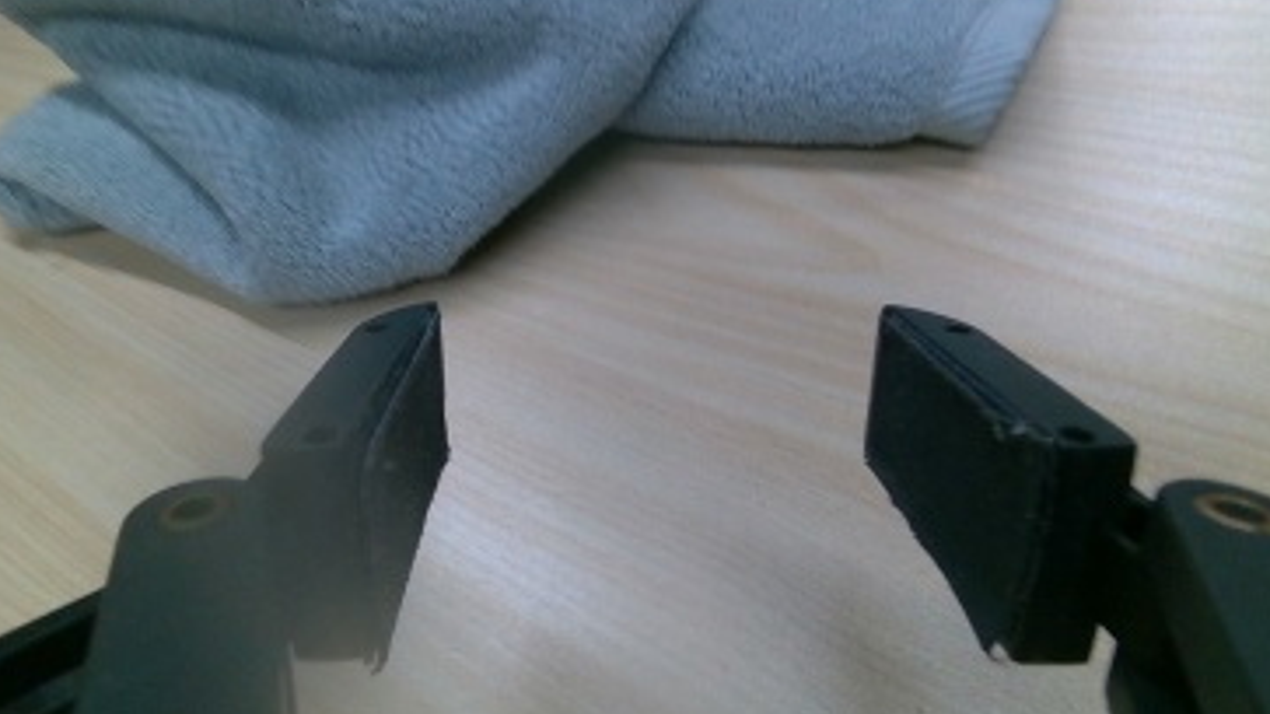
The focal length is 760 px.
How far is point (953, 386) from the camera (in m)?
0.08
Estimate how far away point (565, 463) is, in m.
0.15
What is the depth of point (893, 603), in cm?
12.7
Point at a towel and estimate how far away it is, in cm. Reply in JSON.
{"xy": [376, 64], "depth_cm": 18.9}
